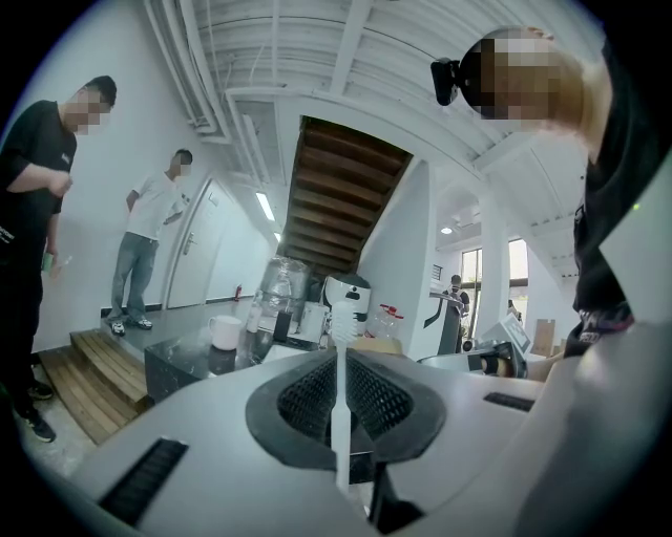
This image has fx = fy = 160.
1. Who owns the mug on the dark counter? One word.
Unknown
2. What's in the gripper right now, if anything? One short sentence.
It's holding a slim white brush upright between its black textured fingers.
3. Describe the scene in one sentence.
A fisheye wrist view of a white-walled indoor space with a wooden staircase, a dark counter holding a mug and other items, and three people standing around.
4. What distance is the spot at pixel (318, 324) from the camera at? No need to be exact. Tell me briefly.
Close to 133 cm.
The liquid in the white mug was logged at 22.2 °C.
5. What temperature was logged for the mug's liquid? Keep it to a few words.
22.2 °C
